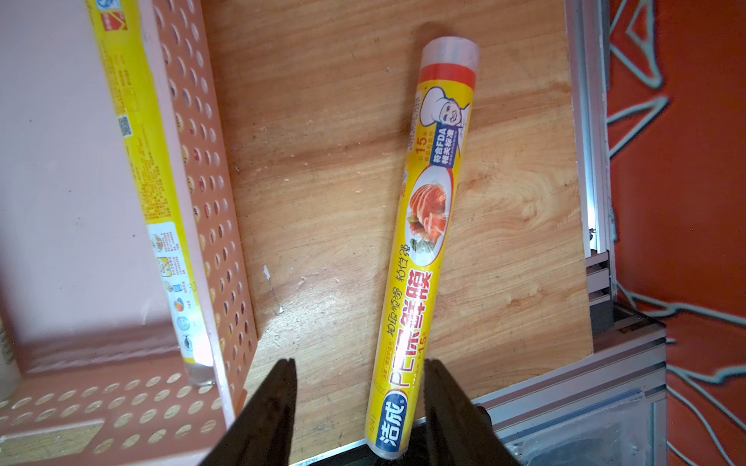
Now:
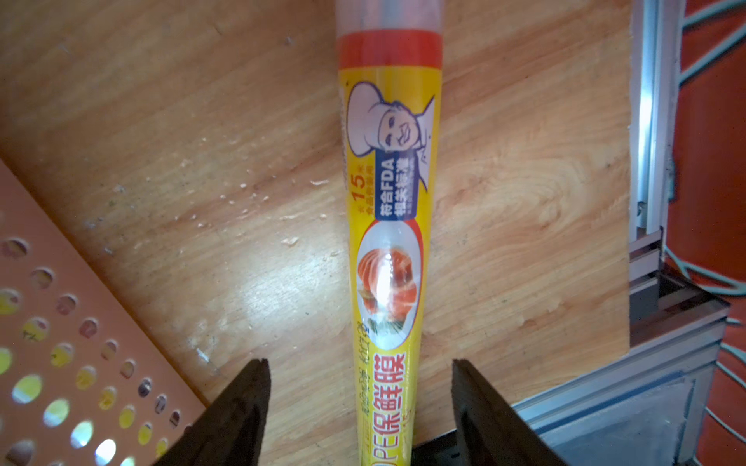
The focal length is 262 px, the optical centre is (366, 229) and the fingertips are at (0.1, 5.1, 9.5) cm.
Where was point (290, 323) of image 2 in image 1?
[340, 258]
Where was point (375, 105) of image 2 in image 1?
[440, 98]
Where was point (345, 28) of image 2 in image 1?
[429, 62]
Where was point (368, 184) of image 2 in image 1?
[429, 142]
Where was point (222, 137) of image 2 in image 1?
[336, 112]
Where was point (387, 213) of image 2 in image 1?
[437, 161]
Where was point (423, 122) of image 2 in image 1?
[463, 113]
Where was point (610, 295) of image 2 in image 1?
[575, 291]
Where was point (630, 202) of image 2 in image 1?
[583, 223]
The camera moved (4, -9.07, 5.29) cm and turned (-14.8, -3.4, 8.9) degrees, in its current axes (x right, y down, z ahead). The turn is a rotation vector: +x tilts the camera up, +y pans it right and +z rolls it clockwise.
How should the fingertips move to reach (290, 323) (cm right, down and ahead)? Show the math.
In image 1: (340, 258)
Lens distortion: small
With the camera's turn undone = (340, 258) rotated by (14.8, 3.4, -8.9) degrees = (355, 193)
Disparity in y = 193 - 323 = -130 px
Pixels from centre = 193 - 229 = -36 px
Depth = (focal length * move down - pixels from centre * move ahead) / disparity = (262 * (-9.07) - (-36) * 5.29) / (-130) = (-2376.34 - (-190.44)) / (-130) = -2185.9 / (-130) = 16.8 cm
Right of the camera ~ -4.9 cm
Down from the camera ~ 5.6 cm
Offset = (right, down, depth) - fingertips = (-4.9, 5.6, 16.8) - (0.1, 5.1, 9.5) = (-5.0, 0.5, 7.3) cm
Between the fingers? no
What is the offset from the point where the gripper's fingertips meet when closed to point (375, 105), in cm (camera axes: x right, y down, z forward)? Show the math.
In image 1: (440, 98)
Lens distortion: small
With the camera's turn undone = (440, 98) rotated by (14.8, 3.4, -8.9) degrees = (442, -20)
Disparity in y = -20 - 105 = -125 px
Pixels from centre = -20 - 229 = -249 px
Depth = (focal length * move down - pixels from centre * move ahead) / disparity = (262 * (-9.07) - (-249) * 5.29) / (-125) = (-2376.34 - (-1317.21)) / (-125) = -1059.13 / (-125) = 8.5 cm
Right of the camera ~ 0.3 cm
Down from the camera ~ -3.8 cm
Offset = (right, down, depth) - fingertips = (0.3, -3.8, 8.5) - (0.1, 5.1, 9.5) = (0.2, -8.9, -1.0) cm
Between the fingers? no
